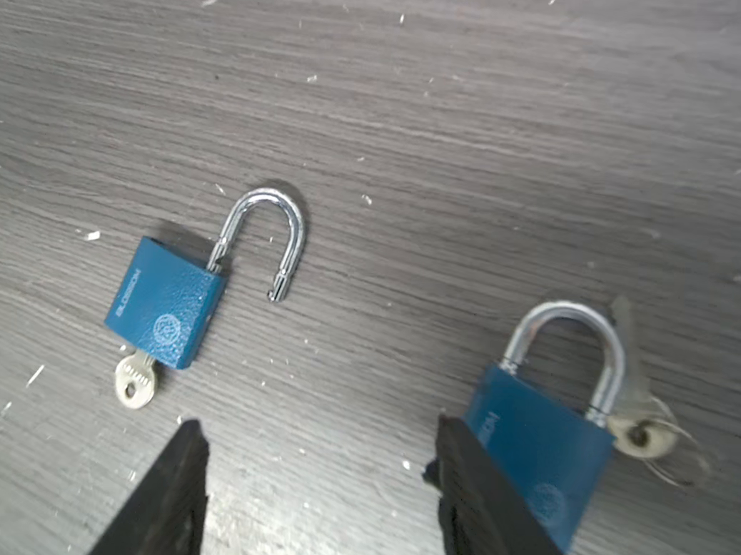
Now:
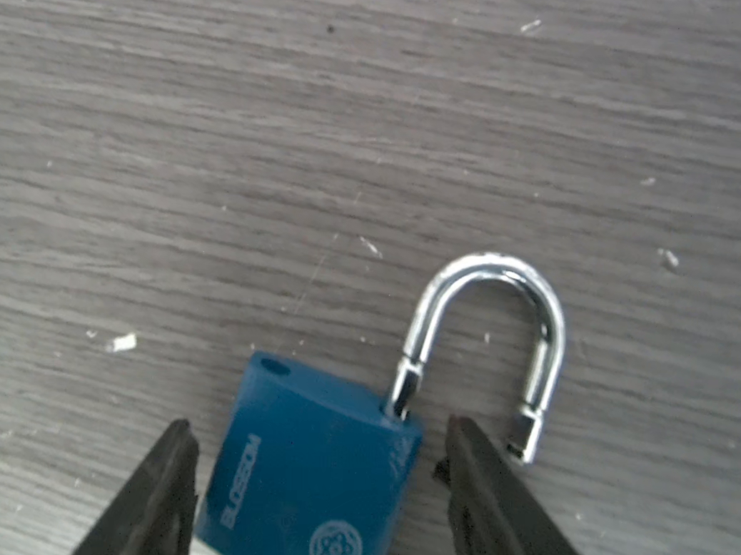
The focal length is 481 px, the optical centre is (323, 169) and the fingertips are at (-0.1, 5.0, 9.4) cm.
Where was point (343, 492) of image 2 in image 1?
[175, 301]
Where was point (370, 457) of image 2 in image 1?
[189, 285]
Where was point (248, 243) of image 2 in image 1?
[161, 185]
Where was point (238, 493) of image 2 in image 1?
[126, 298]
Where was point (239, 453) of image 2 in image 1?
[130, 278]
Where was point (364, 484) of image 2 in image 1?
[185, 298]
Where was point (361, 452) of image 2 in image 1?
[186, 282]
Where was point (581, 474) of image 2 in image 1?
[309, 317]
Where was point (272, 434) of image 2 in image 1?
[146, 270]
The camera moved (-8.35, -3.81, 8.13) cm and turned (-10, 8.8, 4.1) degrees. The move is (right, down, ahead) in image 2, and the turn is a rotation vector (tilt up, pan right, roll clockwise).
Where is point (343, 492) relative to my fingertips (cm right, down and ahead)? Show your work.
Same point in image 1: (175, 301)
Lens distortion: small
With the camera's turn undone = (175, 301) rotated by (10, -8.8, -4.1) degrees = (104, 232)
Shift in y = 232 - 492 = -260 px
Pixels from centre = 232 - 169 = 63 px
Depth = (focal length * move down - pixels from centre * move ahead) / shift = (481 * (-3.81) - 63 * 8.13) / (-260) = (-1832.61 - 512.19) / (-260) = -2344.8 / (-260) = 9.0 cm
Right of the camera ≈ 0.4 cm
Down from the camera ≈ 5.7 cm
Offset = (right, down, depth) - fingertips = (0.4, 5.7, 9.0) - (-0.1, 5.0, 9.4) = (0.5, 0.7, -0.4) cm
If I closed now, would that point be between the fingertips? yes
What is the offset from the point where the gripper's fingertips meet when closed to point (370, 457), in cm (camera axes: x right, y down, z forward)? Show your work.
Same point in image 1: (189, 285)
Lens distortion: small
With the camera's turn undone = (189, 285) rotated by (10, -8.8, -4.1) degrees = (116, 215)
Shift in x = 116 - 370 = -254 px
Pixels from centre = 116 - 323 = -207 px
Depth = (focal length * move right - pixels from centre * move ahead) / shift = (481 * (-8.35) - (-207) * 8.13) / (-254) = (-4016.35 - (-1682.91)) / (-254) = -2333.44 / (-254) = 9.2 cm
Right of the camera ≈ 0.9 cm
Down from the camera ≈ 5.2 cm
Offset = (right, down, depth) - fingertips = (0.9, 5.2, 9.2) - (-0.1, 5.0, 9.4) = (1.0, 0.2, -0.2) cm
If I closed now, would that point be between the fingertips? yes
